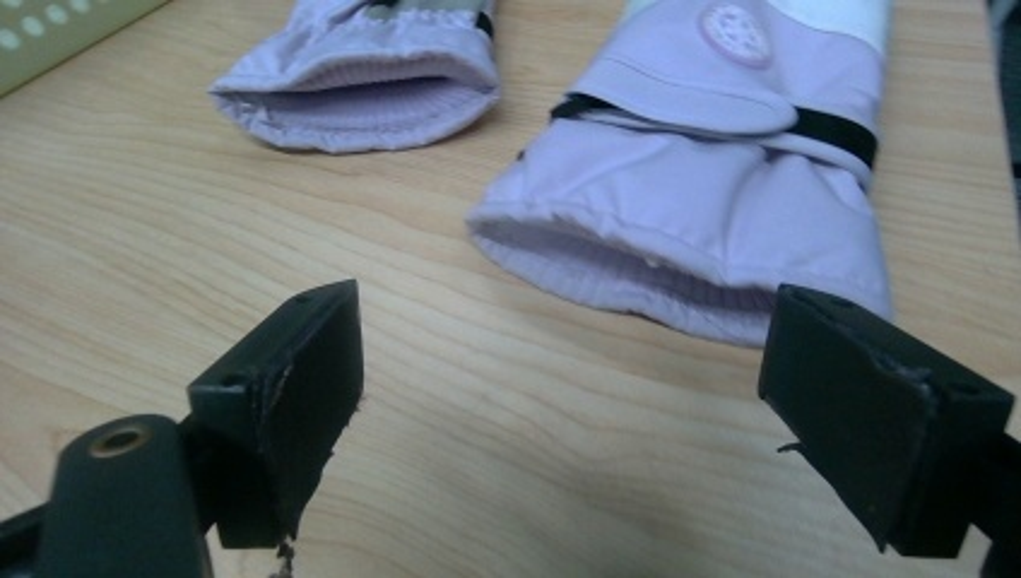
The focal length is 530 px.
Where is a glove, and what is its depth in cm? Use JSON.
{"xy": [374, 78], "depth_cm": 20.3}
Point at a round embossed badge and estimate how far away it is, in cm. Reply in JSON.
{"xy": [733, 30], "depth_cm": 18.4}
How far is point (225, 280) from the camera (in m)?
0.187
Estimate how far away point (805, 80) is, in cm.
18.1
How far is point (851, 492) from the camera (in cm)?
7.4
